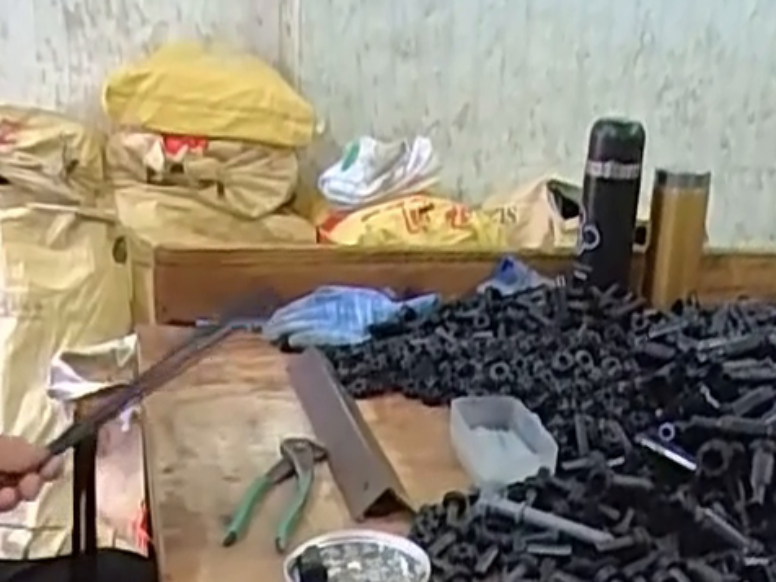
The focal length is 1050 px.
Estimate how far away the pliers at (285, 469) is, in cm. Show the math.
Edges: (285, 438), (234, 544)
Actual span parallel to the image plane ≈ 8.7 cm
Apparent span = √((285 - 234)² + (544 - 438)²) = 118 px
Distance = focal length × actual span / apparent span = 1050 × 8.7 / 118 = 77.4 cm
